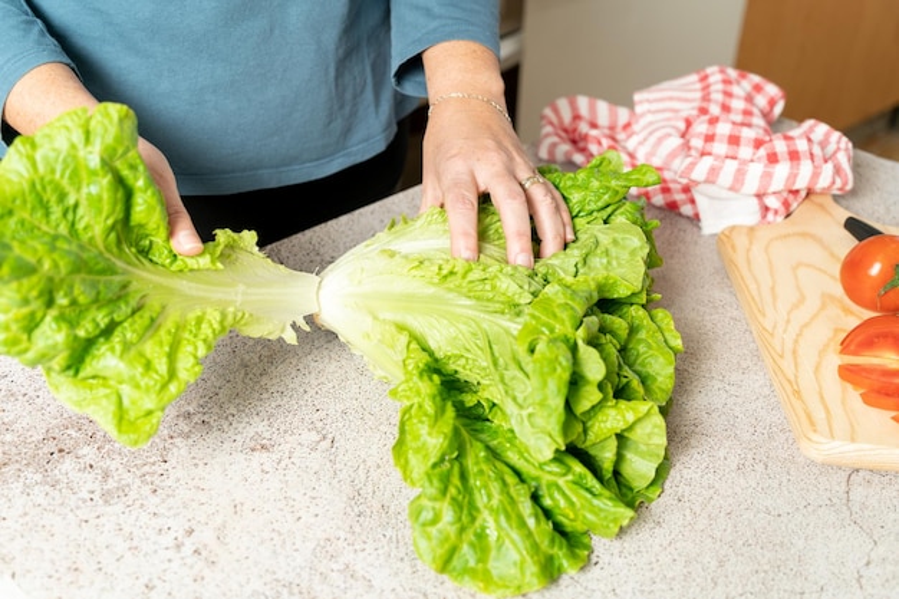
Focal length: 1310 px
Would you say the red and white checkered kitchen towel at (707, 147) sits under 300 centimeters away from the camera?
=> Yep
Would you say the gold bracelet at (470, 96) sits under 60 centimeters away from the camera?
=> Nope
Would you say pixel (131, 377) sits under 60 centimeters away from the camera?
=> Nope
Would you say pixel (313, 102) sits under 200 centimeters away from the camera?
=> Yep
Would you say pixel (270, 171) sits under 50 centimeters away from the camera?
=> Nope
